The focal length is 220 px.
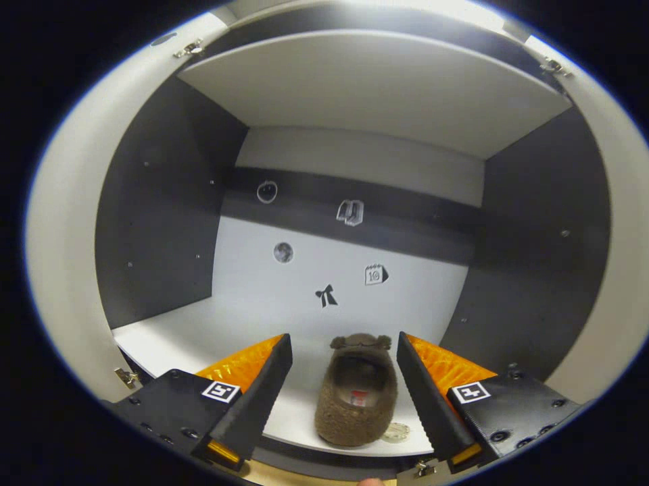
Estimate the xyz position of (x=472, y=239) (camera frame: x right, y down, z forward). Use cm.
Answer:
(26.2, -0.8, 32.2)

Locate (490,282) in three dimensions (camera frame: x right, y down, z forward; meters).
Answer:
(0.236, 0.064, 0.239)

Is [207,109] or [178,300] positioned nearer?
[207,109]

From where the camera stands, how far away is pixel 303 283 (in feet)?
1.28

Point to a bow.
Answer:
[326,295]

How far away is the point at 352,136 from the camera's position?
0.36 meters

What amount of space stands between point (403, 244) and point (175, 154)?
1.382 ft

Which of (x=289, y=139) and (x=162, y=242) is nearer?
(x=162, y=242)

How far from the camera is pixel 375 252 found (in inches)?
14.16

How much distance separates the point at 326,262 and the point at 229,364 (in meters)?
0.29

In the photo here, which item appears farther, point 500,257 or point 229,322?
point 229,322

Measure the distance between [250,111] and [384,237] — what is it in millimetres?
371

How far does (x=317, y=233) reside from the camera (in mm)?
379

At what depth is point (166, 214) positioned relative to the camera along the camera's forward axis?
286 mm

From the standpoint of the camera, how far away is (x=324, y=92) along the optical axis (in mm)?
246

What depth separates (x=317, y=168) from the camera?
0.37 m

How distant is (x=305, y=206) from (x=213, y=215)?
0.20 metres

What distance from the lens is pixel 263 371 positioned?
9.3 cm
